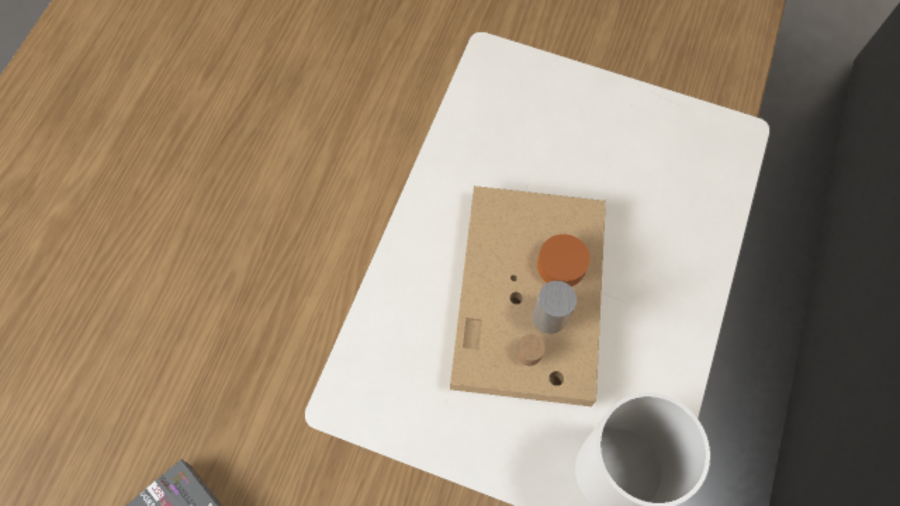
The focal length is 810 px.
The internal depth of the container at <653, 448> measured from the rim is 4.3 inches.
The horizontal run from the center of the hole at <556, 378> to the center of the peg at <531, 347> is 1.3 inches.
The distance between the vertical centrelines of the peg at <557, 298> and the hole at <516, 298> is 1.3 inches.
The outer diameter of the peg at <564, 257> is 1.8 inches.
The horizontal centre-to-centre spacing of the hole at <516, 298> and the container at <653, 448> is 6.7 inches.
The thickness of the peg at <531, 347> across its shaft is 0.9 inches.
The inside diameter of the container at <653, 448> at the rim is 3.0 inches.
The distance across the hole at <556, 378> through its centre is 0.5 inches.
